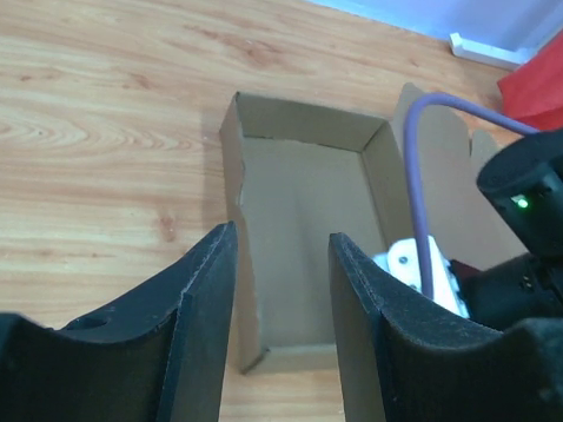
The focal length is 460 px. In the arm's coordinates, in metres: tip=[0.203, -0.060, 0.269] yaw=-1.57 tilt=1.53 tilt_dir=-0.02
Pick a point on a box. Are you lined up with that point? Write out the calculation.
Box: pixel (313, 171)
Spot straight below the gripper: (155, 400)
Gap right in the picture ≈ 0.133 m
Gap up in the picture ≈ 0.256 m
Picture right, in the arm's axes = (cos(yaw), sin(yaw)) = (cos(-1.57), sin(-1.57)) = (0.001, -1.000)
Picture up, in the arm's axes = (-sin(yaw), cos(yaw)) = (1.000, 0.001)
Move = gap right · picture right + gap up · picture up = 0.133 · (0.001, -1.000) + 0.256 · (1.000, 0.001) = (0.256, -0.133) m
Goal = tip + move = (0.203, -0.060) + (0.256, -0.133) = (0.459, -0.193) m
Distance to move = √(0.256² + (-0.133)²) = 0.288 m
Lined up (within 0.02 m)? 0.288 ≥ 0.02, so no
